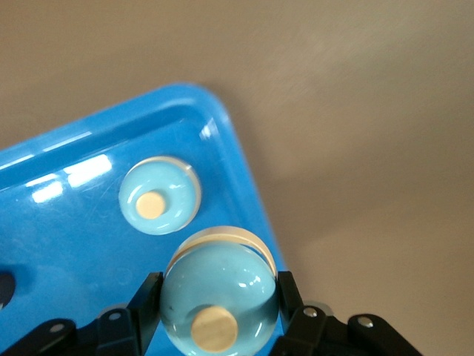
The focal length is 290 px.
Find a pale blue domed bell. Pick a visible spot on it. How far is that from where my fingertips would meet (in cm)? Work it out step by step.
Where the fingertips would meet: at (219, 283), depth ~ 16.4 cm
Pale blue domed bell: at (220, 291), depth ~ 12.0 cm
Forward = object depth - fingertip depth = 12.0 - 16.4 = -4.4 cm
Right of the fingertips ~ 0.3 cm
Down from the fingertips ~ -1.3 cm
Straight-line distance = sqrt(forward**2 + right**2 + down**2) = sqrt((-4.4)**2 + 0.3**2 + (-1.3)**2) = 4.6 cm
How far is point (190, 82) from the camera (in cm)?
23.3
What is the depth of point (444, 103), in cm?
24.1
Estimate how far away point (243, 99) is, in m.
0.24
